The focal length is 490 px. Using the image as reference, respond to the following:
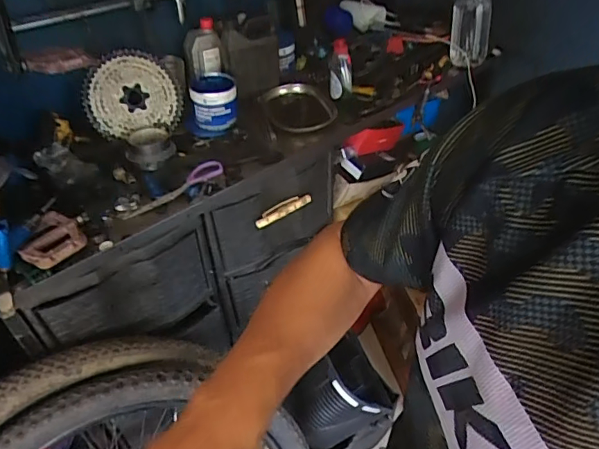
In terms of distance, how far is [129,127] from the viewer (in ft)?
3.48

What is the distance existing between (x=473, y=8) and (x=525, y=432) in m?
1.17

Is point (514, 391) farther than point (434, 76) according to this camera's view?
No

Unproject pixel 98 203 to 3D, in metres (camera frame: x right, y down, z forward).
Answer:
(-0.394, -0.042, 0.958)

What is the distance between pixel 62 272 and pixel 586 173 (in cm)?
76.3

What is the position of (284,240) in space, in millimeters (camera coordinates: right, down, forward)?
(-34, 36, 1117)

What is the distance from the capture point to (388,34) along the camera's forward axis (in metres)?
1.29

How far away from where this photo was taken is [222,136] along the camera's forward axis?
109.4cm

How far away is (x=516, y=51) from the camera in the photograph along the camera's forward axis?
1.28m

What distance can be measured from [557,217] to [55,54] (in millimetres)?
784

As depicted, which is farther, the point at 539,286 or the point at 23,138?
the point at 23,138

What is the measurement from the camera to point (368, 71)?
3.853 ft

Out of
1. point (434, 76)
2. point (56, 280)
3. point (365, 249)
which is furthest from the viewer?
point (434, 76)

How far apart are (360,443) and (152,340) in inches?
25.51

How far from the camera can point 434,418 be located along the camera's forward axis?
0.32 metres

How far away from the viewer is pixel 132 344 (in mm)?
915

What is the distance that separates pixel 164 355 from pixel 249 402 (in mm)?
657

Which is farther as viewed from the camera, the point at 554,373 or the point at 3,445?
the point at 3,445

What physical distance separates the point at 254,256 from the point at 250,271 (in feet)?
0.13

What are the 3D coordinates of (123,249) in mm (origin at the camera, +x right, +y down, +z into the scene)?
(-303, 42, 842)

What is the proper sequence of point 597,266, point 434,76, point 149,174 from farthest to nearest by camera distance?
point 434,76 > point 149,174 > point 597,266

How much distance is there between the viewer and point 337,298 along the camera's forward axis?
43.1 cm

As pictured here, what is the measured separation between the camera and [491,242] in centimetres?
25.3
